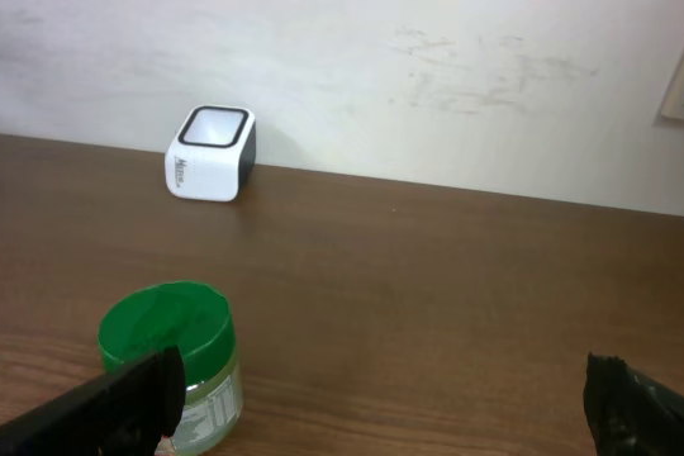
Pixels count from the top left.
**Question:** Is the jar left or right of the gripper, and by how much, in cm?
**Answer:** Close to 11.1 cm to the left.

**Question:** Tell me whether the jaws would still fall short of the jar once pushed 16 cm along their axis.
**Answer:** No.

